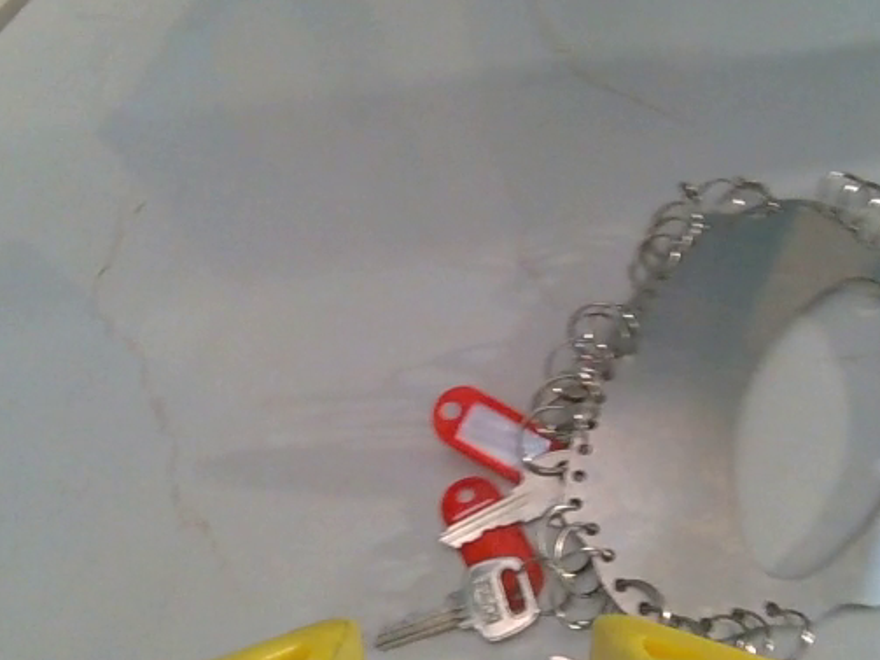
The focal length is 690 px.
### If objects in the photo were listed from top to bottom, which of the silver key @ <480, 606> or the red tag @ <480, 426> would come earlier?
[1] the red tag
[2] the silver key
[1] the red tag

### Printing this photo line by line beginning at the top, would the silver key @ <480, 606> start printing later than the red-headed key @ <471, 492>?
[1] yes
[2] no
[1] yes

